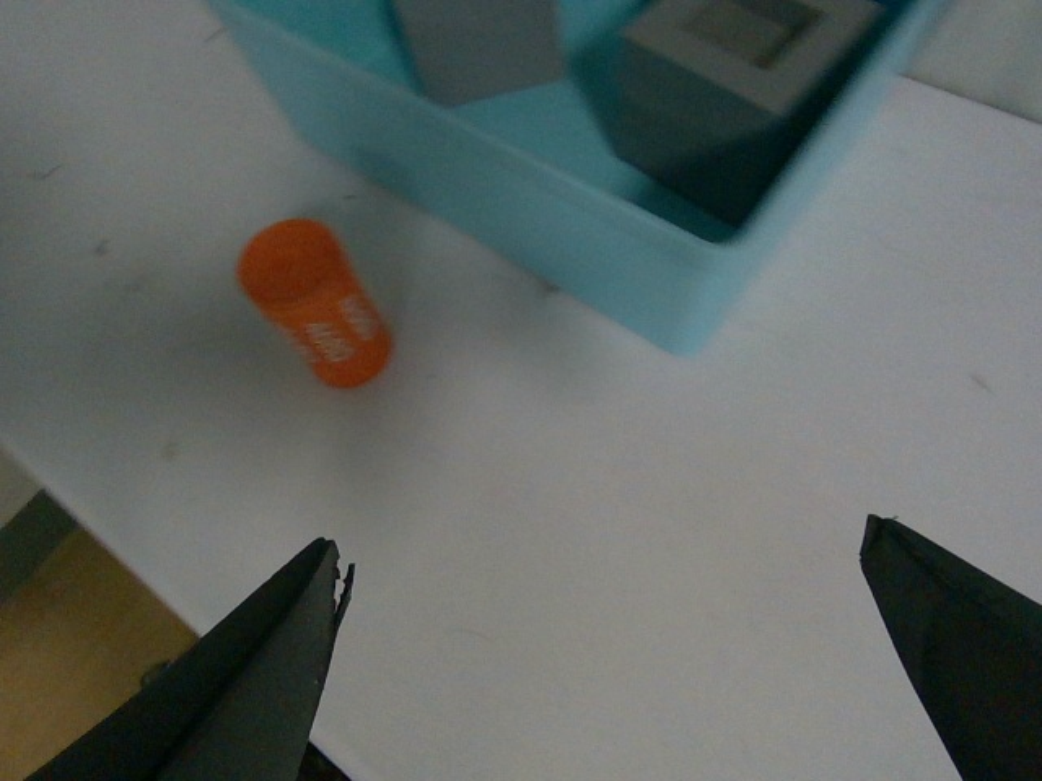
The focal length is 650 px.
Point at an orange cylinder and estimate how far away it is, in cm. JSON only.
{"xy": [298, 277], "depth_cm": 27.2}
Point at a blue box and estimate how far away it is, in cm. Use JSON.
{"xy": [518, 170], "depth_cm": 25.2}
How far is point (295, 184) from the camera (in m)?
0.398
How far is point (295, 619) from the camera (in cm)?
8.3
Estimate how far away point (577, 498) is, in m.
0.303
